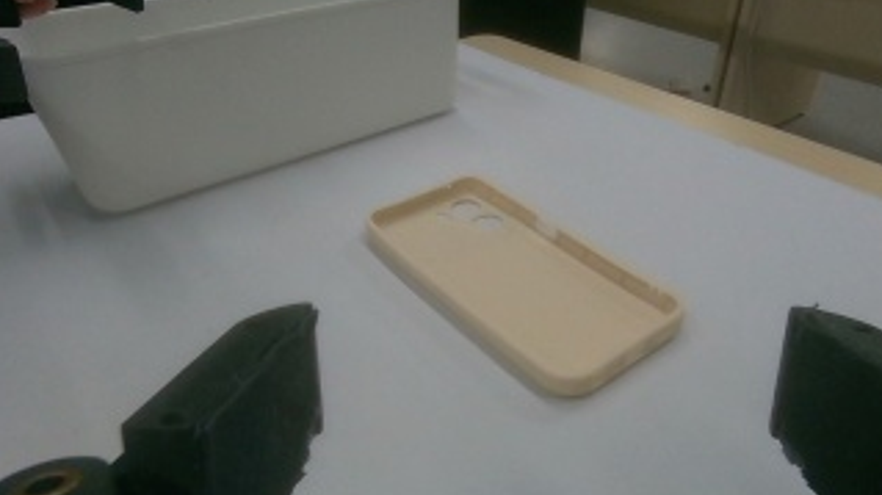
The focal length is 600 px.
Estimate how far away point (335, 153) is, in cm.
41.4
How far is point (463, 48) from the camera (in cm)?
58.8
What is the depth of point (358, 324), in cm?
28.0
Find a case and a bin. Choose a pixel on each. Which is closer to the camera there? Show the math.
Case: at (529, 288), depth ~ 29.9 cm
Bin: at (266, 89), depth ~ 36.4 cm
Depths: 29.9 < 36.4
Closer: case
